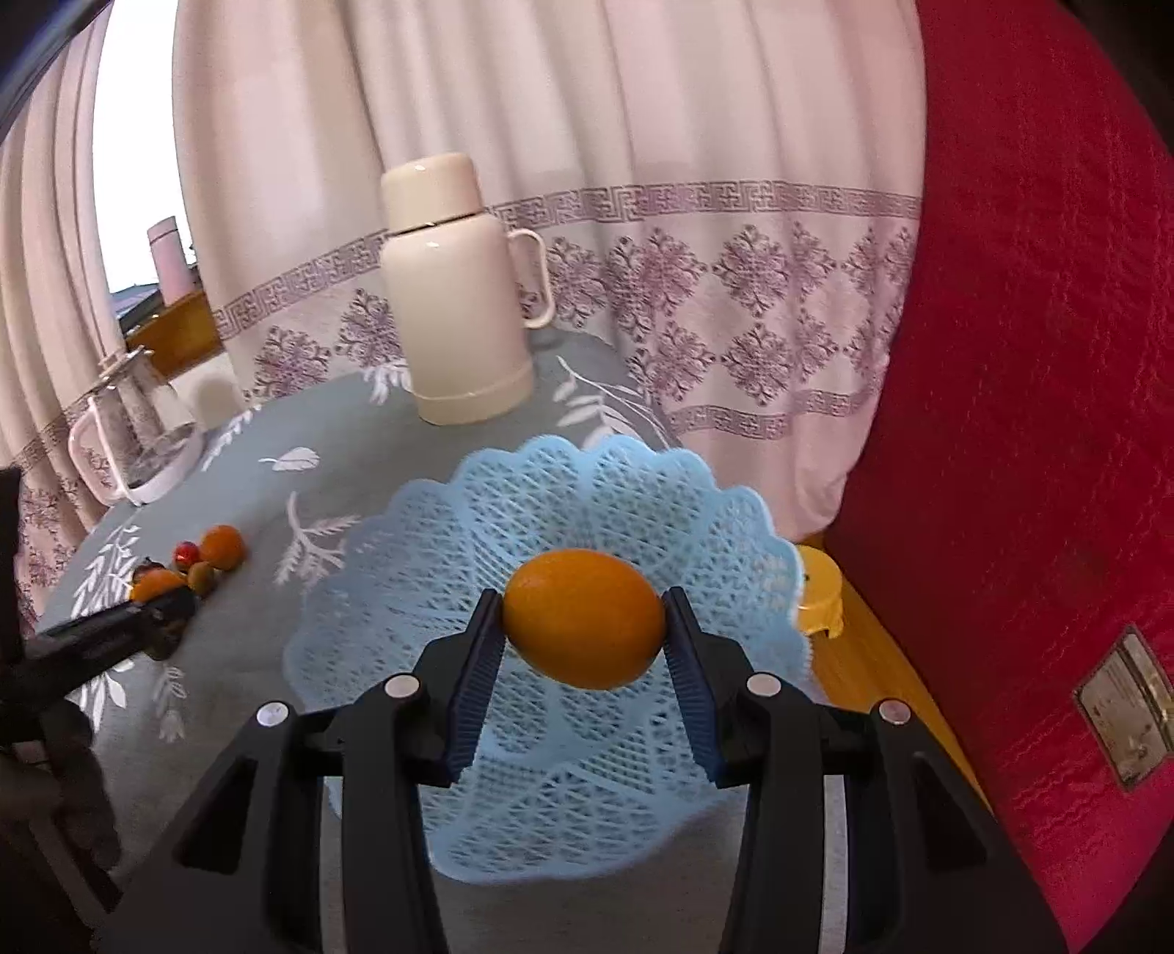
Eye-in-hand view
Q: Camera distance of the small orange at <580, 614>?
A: 10.2 cm
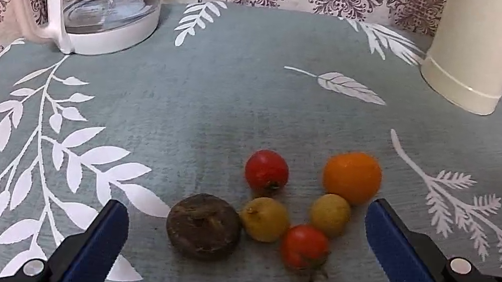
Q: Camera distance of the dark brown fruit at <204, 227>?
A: 15.6 cm
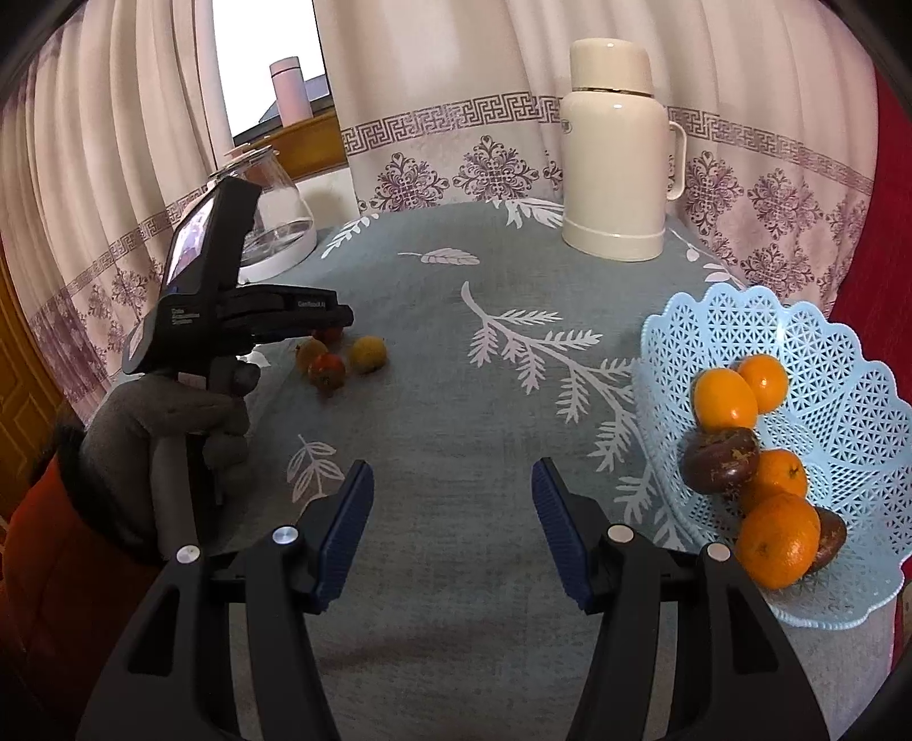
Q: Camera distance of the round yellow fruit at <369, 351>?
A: 24.4 cm
